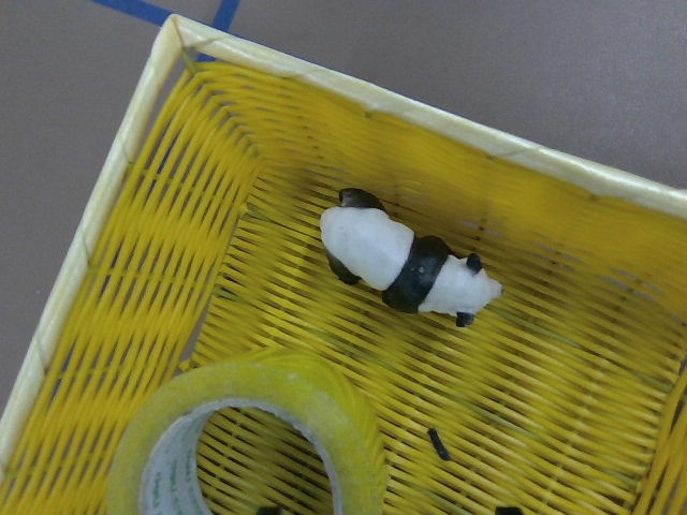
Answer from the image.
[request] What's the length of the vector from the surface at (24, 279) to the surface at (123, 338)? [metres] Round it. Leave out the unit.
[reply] 0.10
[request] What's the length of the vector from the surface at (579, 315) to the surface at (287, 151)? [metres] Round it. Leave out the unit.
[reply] 0.16
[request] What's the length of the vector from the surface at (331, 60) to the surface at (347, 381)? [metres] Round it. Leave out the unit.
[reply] 0.16
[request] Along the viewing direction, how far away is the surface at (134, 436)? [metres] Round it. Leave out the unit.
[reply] 0.20
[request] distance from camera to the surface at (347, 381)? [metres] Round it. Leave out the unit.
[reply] 0.23
